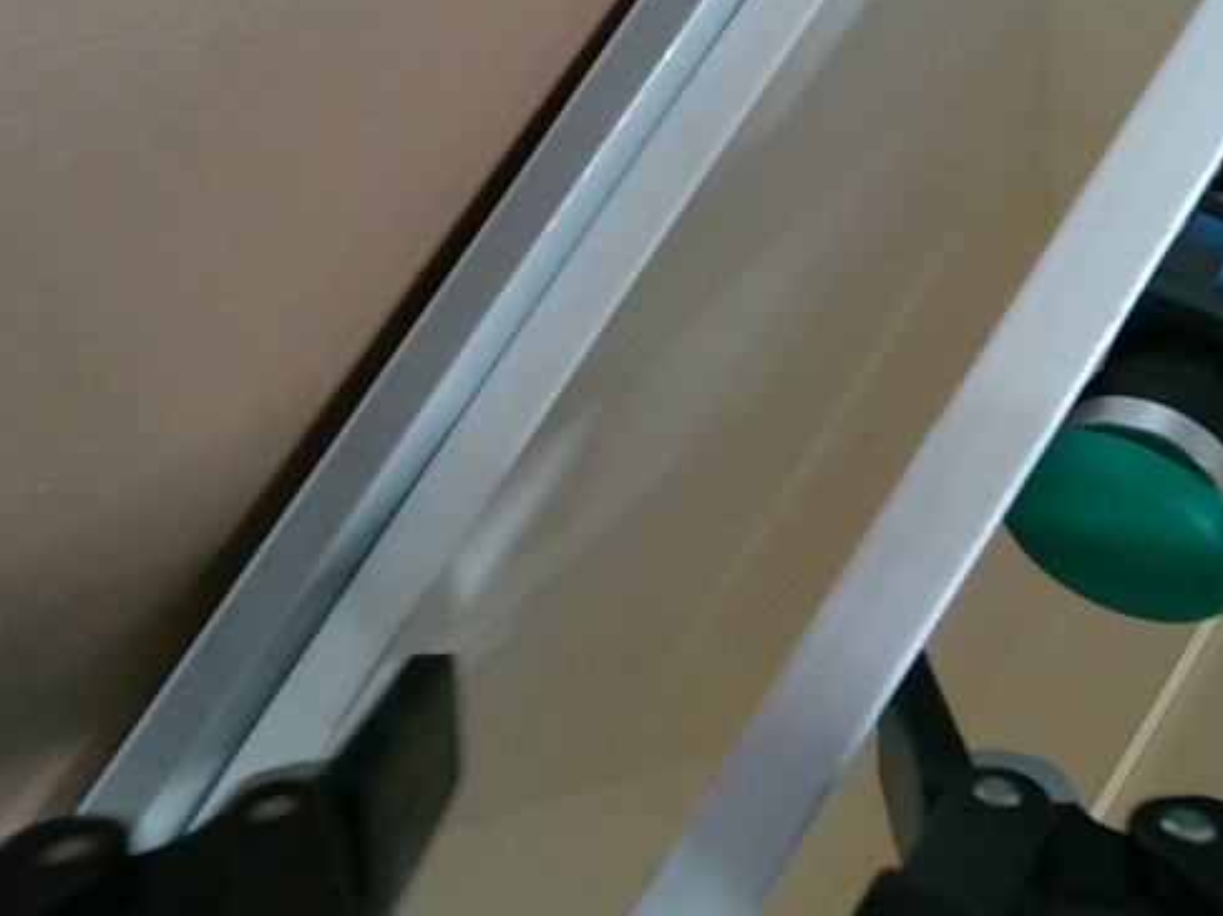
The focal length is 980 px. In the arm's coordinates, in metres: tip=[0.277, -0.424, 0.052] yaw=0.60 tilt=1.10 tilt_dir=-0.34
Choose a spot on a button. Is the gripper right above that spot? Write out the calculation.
Button: at (1151, 514)
Going straight down, the gripper lands at: (532, 572)
Error right in the image ≈ 0.063 m
Error up in the image ≈ 0.028 m
Image right, in the arm's axes = (cos(yaw), sin(yaw)) = (cos(0.60), sin(0.60)) = (0.825, 0.565)
Image up, in the arm's axes = (-sin(yaw), cos(yaw)) = (-0.565, 0.825)
Move = error right × image right + error up × image up = 0.063 × (0.825, 0.565) + 0.028 × (-0.565, 0.825) = (0.036, 0.059) m
Target = tip + move = (0.277, -0.424) + (0.036, 0.059) = (0.313, -0.365) m
Distance to move = √(0.036² + 0.059²) = 0.069 m
Lined up (within 0.02 m)? 0.069 ≥ 0.02, so no
